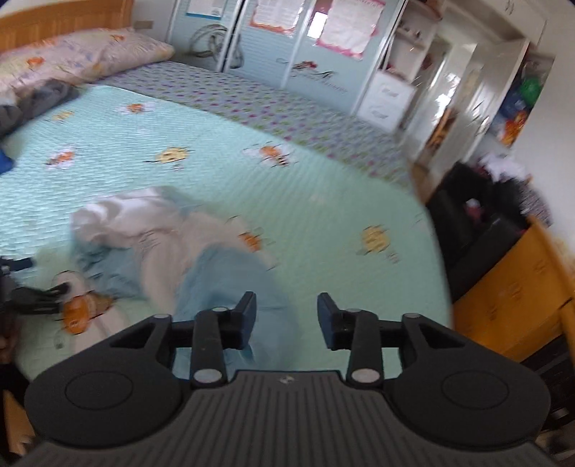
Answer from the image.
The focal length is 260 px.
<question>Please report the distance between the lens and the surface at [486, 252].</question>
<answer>about 100.3 centimetres</answer>
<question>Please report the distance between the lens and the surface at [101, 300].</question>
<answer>about 31.4 centimetres</answer>
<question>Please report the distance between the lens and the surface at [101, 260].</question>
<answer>about 35.7 centimetres</answer>
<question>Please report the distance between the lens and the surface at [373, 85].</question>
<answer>about 200.8 centimetres</answer>
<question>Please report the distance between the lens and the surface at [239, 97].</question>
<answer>about 111.3 centimetres</answer>
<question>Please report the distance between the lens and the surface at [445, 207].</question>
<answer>about 136.3 centimetres</answer>
